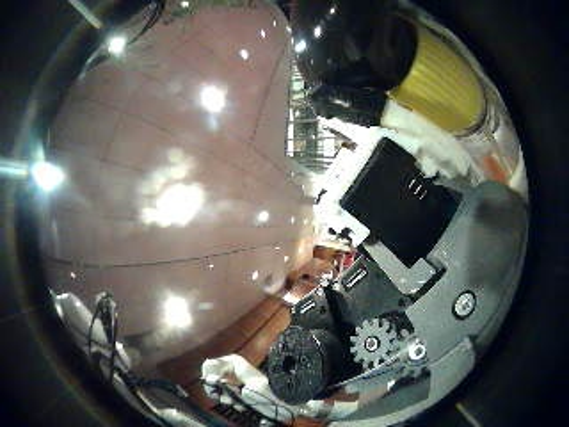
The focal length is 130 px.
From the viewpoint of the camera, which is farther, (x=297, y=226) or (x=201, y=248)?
(x=297, y=226)

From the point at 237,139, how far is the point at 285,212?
2759 mm

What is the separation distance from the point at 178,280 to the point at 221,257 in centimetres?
96.3

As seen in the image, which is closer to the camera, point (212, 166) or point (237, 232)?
point (212, 166)

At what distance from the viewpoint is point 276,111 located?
3266 millimetres

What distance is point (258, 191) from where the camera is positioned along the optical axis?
10.825 feet

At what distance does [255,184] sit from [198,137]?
1626 mm

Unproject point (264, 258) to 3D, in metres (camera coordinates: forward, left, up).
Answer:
(3.912, 0.522, -1.433)

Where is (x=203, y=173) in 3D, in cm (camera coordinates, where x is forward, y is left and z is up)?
(198.5, 126.7, 60.8)

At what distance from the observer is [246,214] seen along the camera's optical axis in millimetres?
3038

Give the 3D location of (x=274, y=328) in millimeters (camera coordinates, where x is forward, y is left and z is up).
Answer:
(3048, 191, -3292)

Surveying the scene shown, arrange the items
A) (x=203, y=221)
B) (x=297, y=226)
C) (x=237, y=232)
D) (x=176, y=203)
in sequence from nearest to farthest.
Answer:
(x=176, y=203)
(x=203, y=221)
(x=237, y=232)
(x=297, y=226)

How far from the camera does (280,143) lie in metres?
3.73

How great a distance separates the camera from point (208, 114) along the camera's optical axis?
5.825ft

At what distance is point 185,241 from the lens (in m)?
1.87

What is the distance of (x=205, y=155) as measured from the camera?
6.362 ft

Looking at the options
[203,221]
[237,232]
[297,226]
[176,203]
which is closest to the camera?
[176,203]

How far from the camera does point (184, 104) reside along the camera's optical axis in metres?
1.36

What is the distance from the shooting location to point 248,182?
2924mm

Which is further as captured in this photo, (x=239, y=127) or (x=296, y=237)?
(x=296, y=237)

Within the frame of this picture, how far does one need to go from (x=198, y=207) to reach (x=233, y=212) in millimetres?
802

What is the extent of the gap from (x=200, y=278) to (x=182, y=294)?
461 mm

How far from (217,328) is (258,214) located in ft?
10.46
